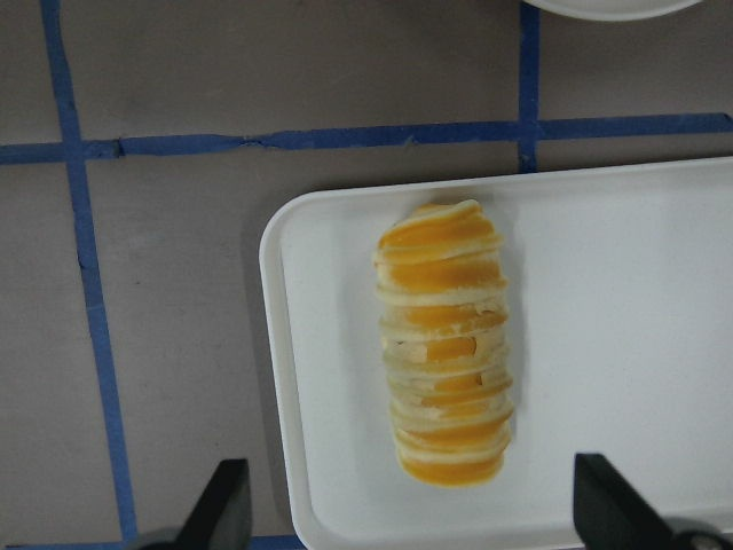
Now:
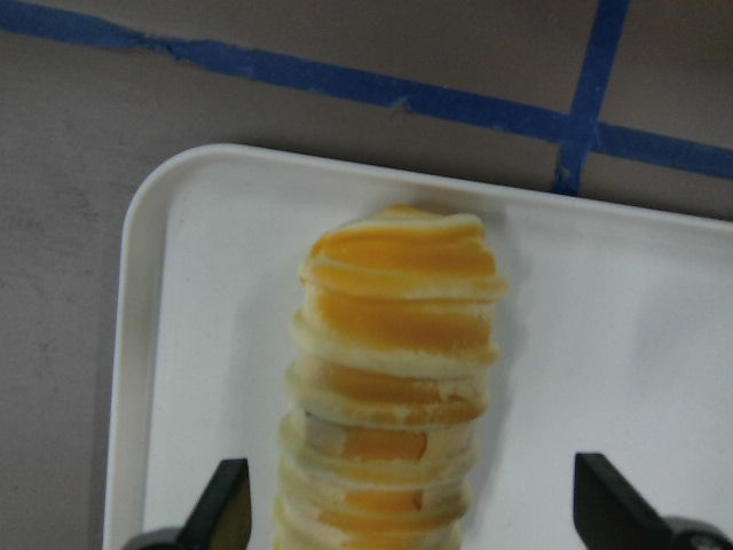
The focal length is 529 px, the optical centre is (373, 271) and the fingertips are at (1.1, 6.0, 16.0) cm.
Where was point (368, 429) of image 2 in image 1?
[439, 341]
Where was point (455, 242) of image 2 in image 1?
[464, 218]
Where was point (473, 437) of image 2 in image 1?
[505, 336]
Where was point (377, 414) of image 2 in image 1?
[442, 330]
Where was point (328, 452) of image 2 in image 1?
[417, 361]
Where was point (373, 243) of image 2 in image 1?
[416, 231]
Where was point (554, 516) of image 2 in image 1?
[577, 383]
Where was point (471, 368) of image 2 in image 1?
[492, 292]
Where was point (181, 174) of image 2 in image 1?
[285, 217]
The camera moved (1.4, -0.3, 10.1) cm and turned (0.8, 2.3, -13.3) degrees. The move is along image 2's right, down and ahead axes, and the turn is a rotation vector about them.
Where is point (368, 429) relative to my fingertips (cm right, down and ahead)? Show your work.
In image 1: (439, 341)
Lens distortion: small
Corrected for the turn = (439, 341) rotated by (-0.8, -2.3, 13.3) degrees = (399, 359)
Disparity in y = 359 - 429 = -70 px
Pixels from centre = 359 - 271 = 88 px
Depth = (focal length * move down - pixels from centre * move ahead) / disparity = (529 * (-0.3) - 88 * 10.1) / (-70) = (-158.7 - 888.8) / (-70) = -1047.5 / (-70) = 15.0 cm
Right of the camera = (x - centre x) * depth / focal length = (368 - 373) * 15.0 / 529 = -0.1 cm
Down from the camera = (y - centre y) * depth / focal length = (429 - 271) * 15.0 / 529 = 4.5 cm
Offset = (right, down, depth) - fingertips = (-0.1, 4.5, 15.0) - (1.1, 6.0, 16.0) = (-1.2, -1.5, -1.0) cm
Is that point where the fingertips would close? maybe
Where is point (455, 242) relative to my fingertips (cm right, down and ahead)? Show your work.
In image 1: (464, 218)
Lens distortion: small
Corrected for the turn = (464, 218) rotated by (-0.8, -2.3, 13.3) degrees = (451, 245)
Disparity in x = 451 - 455 = -4 px, too small to triangulate
Depth by eye ~ 15.7 cm
Right of the camera = (x - centre x) * depth / focal length = (455 - 373) * 15.7 / 529 = 2.4 cm
Down from the camera = (y - centre y) * depth / focal length = (242 - 271) * 15.7 / 529 = -0.9 cm
Offset = (right, down, depth) - fingertips = (2.4, -0.9, 15.7) - (1.1, 6.0, 16.0) = (1.3, -6.9, -0.3) cm
Is that point where the fingertips would close? no
